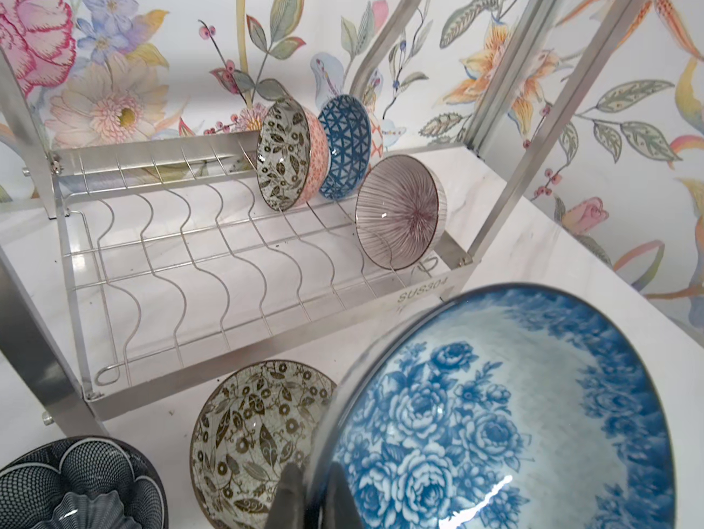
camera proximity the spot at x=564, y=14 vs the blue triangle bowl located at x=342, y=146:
The blue triangle bowl located at x=342, y=146.
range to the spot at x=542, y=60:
681mm.
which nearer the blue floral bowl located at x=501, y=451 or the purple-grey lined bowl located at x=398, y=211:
The blue floral bowl.
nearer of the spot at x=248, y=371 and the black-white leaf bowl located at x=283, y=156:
The spot at x=248, y=371.
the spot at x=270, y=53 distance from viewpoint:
487mm.
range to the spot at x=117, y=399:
226mm.
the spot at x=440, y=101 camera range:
709mm.
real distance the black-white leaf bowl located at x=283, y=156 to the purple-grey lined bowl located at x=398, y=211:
164mm.
